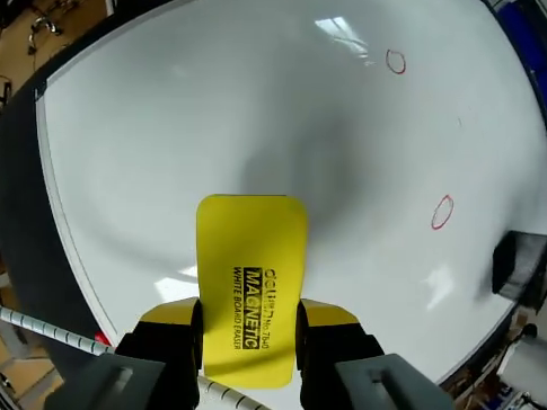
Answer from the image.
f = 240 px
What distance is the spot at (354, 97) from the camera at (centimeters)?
18.7
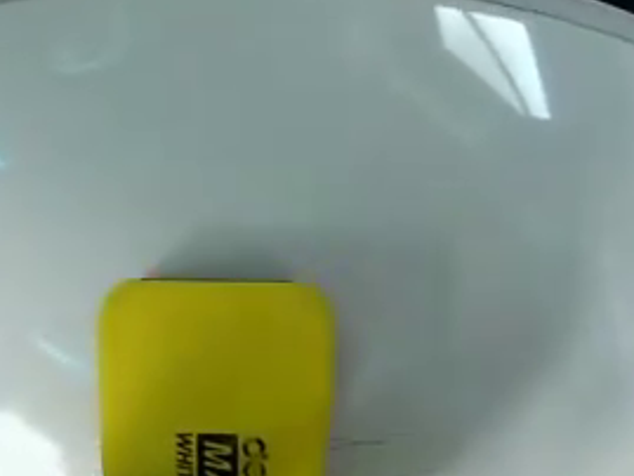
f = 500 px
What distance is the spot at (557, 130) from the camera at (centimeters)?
15.0
